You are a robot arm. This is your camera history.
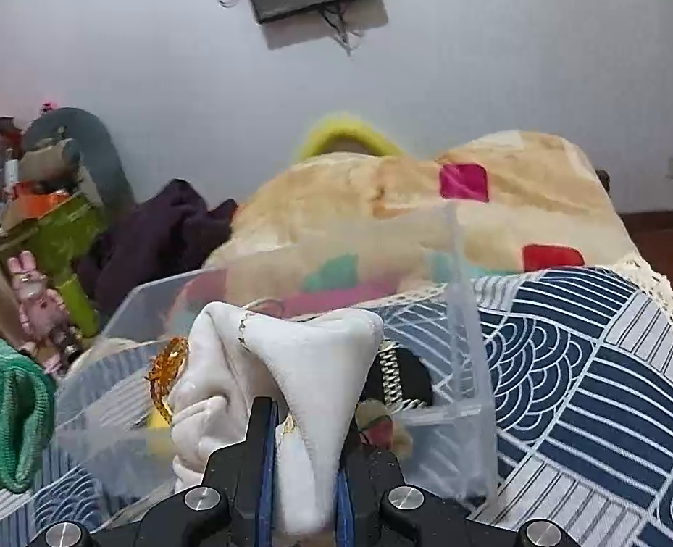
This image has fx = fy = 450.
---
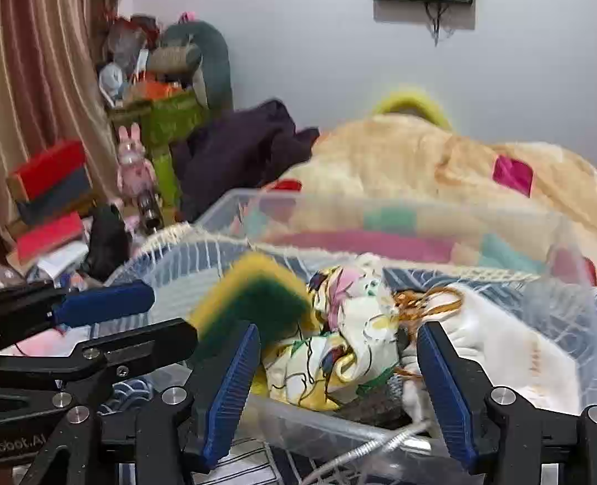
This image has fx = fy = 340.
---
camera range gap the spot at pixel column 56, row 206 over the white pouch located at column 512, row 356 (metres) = 0.79
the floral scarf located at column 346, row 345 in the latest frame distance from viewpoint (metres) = 0.13
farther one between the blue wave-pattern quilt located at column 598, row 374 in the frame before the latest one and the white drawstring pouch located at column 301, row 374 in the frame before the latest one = blue wave-pattern quilt
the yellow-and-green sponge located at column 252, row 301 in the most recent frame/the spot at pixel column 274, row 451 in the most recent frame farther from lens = spot at pixel column 274, row 451 in the most recent frame
